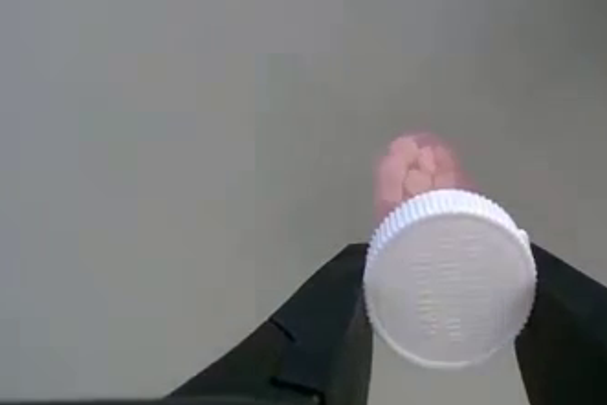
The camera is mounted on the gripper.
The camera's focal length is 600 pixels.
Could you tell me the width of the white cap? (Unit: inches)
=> approx. 0.9 inches
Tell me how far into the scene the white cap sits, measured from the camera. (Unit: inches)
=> approx. 3.0 inches
